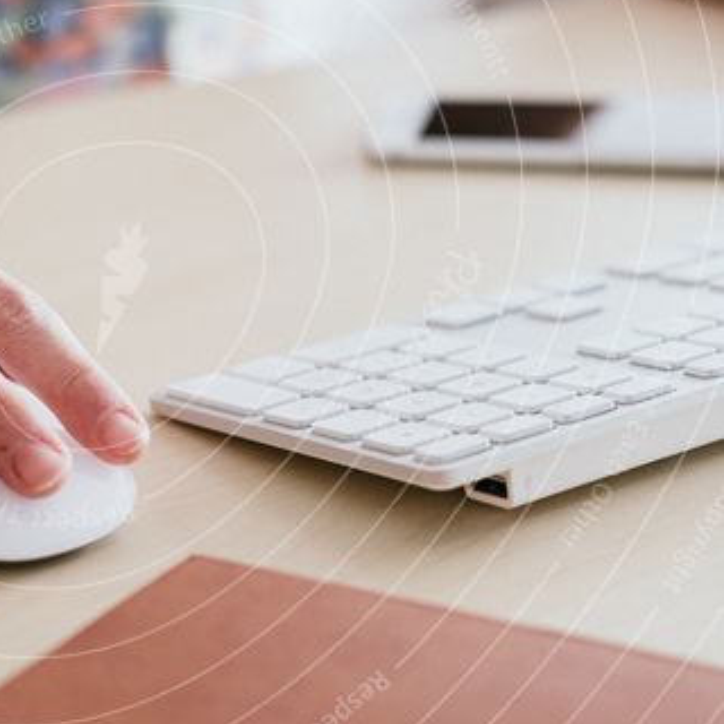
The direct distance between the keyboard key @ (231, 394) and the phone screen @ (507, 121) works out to 0.331 meters.
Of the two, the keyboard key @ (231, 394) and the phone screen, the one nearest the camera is the keyboard key.
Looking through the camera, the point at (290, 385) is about 0.835 meters away.
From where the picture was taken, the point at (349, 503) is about 0.784 meters away.
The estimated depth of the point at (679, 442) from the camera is 0.796 meters.
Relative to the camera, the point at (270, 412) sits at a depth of 0.816 meters.
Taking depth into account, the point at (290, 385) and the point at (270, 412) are 0.021 meters apart.
